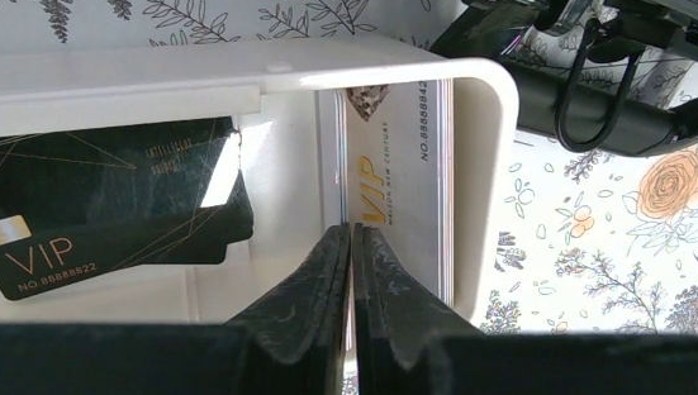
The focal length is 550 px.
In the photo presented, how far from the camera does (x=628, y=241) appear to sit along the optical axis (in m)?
0.278

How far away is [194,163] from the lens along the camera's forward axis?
179 millimetres

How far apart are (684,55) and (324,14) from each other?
0.379 ft

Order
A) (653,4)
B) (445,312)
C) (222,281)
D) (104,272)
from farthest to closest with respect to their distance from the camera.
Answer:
(222,281) > (104,272) > (653,4) > (445,312)

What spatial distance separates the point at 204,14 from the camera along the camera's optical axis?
0.168 m

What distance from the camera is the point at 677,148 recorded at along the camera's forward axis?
0.746 ft

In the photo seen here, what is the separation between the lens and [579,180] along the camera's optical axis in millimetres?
248

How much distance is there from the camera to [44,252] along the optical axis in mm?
174

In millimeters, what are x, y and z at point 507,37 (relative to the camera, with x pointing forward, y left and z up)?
(161, -48, 48)

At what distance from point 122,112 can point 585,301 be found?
0.260 meters

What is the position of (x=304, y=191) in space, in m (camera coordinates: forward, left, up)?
(0.201, 0.016, 0.002)

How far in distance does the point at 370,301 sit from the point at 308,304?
1.0 cm

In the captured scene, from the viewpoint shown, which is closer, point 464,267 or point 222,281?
point 464,267

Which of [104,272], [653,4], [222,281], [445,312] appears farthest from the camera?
[222,281]

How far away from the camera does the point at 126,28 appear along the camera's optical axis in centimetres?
16.4

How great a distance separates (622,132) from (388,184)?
11.0cm

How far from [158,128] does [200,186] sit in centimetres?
2.4

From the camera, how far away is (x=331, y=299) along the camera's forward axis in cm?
9.2

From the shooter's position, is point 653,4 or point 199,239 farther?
point 199,239

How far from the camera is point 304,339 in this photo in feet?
0.241

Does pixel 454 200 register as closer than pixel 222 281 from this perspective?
Yes

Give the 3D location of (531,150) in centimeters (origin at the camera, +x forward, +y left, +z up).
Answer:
(23.1, -7.8, 2.0)

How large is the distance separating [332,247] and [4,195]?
4.29 inches
